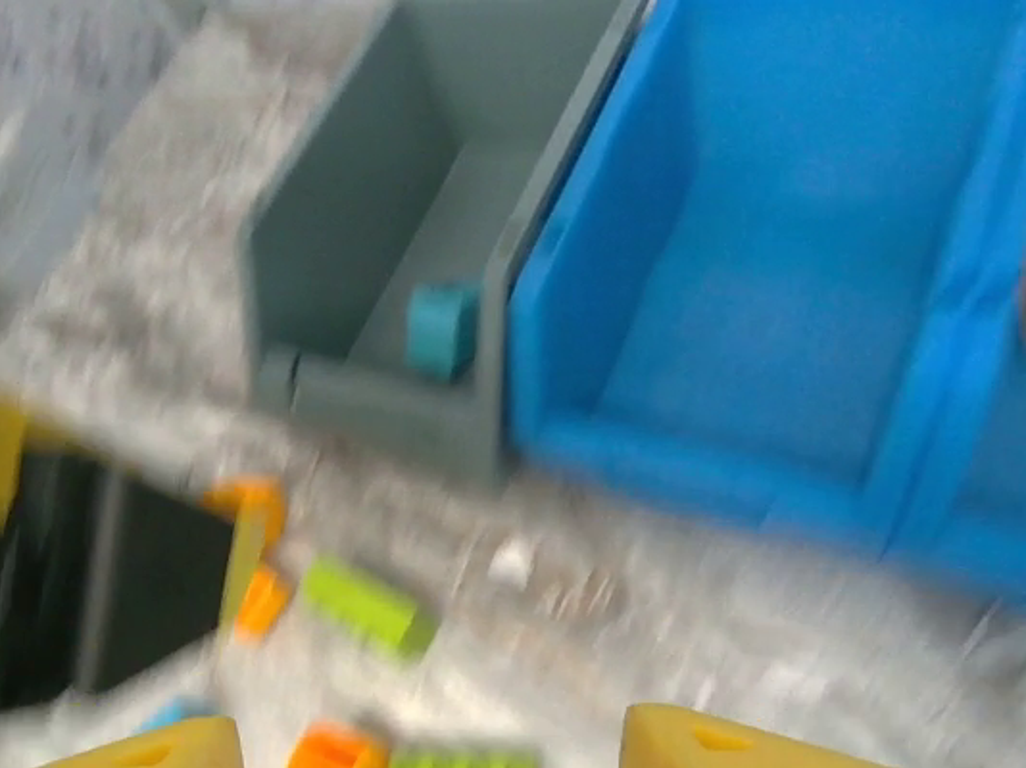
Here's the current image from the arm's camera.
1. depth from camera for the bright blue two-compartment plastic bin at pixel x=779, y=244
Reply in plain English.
The bright blue two-compartment plastic bin at pixel x=779, y=244 appears at a camera distance of 15.4 inches.
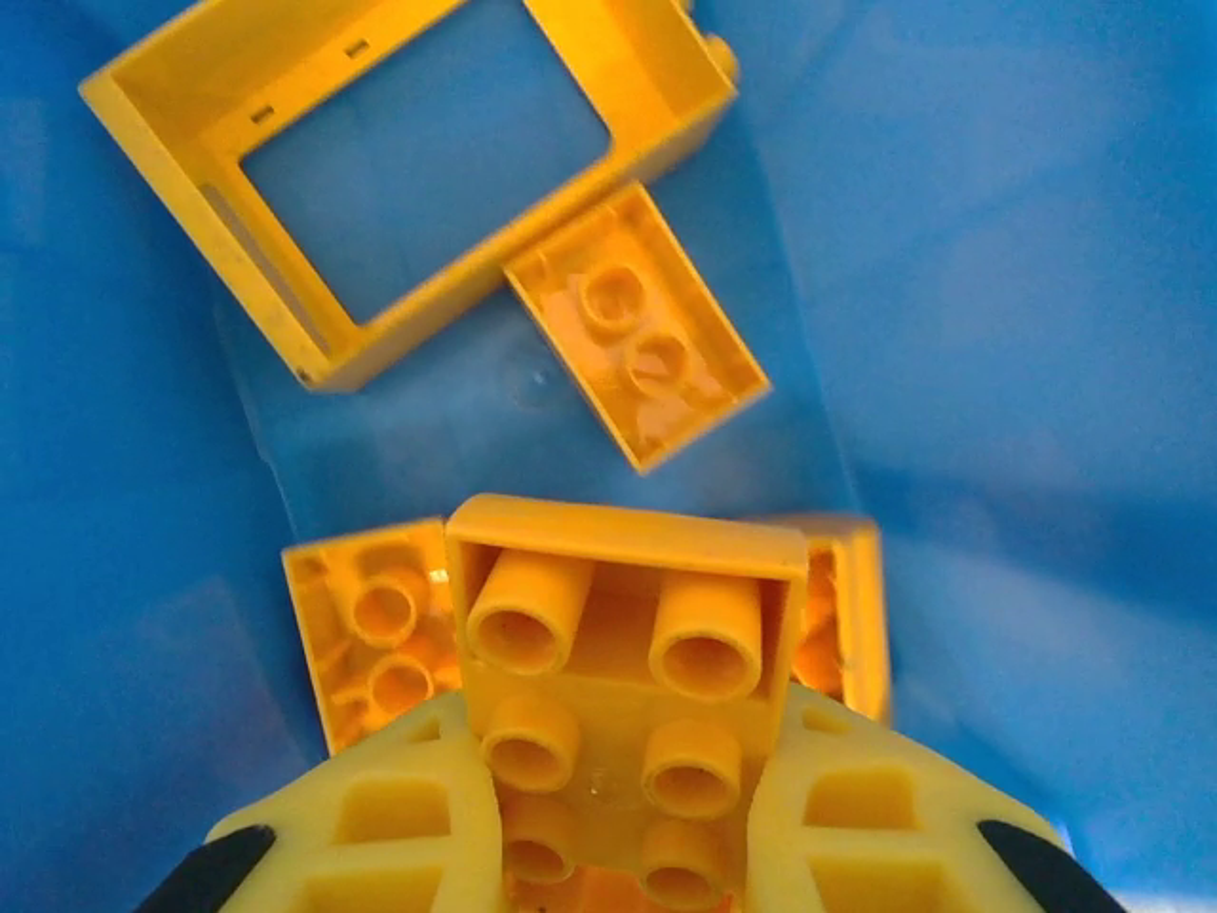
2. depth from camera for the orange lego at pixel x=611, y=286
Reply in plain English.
The orange lego at pixel x=611, y=286 appears at a camera distance of 5.8 inches.
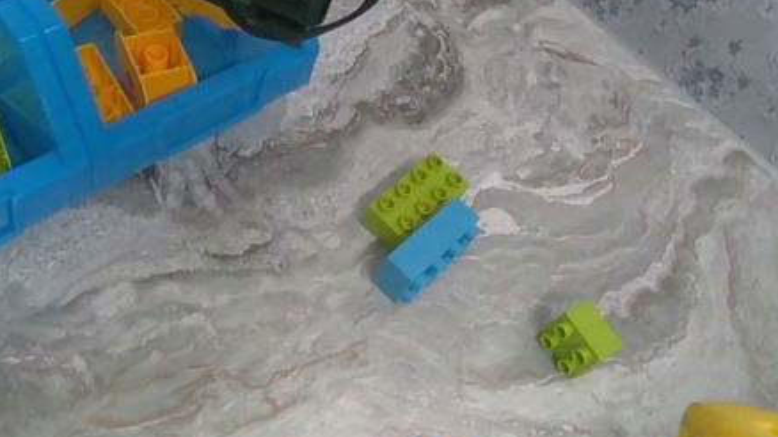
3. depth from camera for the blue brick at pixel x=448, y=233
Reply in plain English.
The blue brick at pixel x=448, y=233 appears at a camera distance of 15.4 inches.
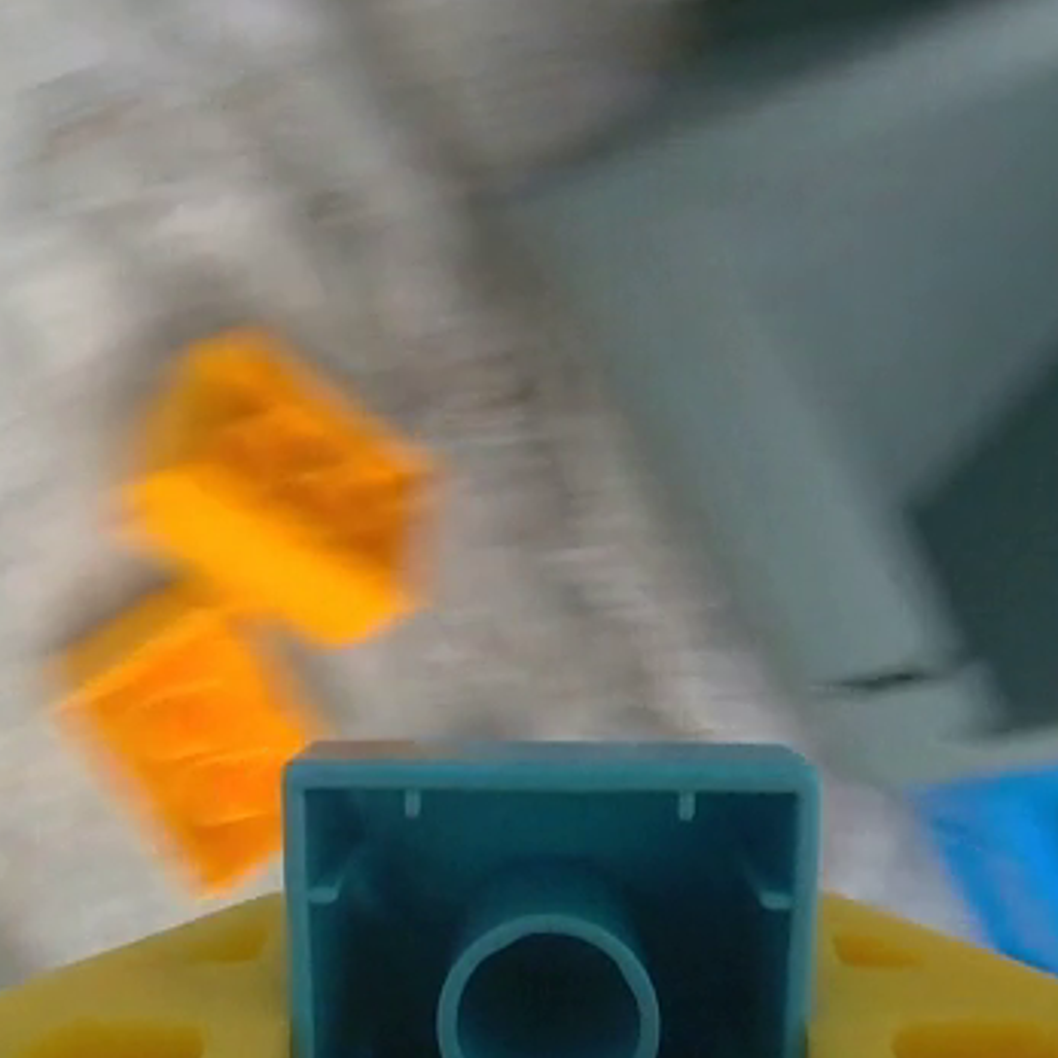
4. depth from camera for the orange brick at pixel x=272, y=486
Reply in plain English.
The orange brick at pixel x=272, y=486 appears at a camera distance of 7.6 inches.
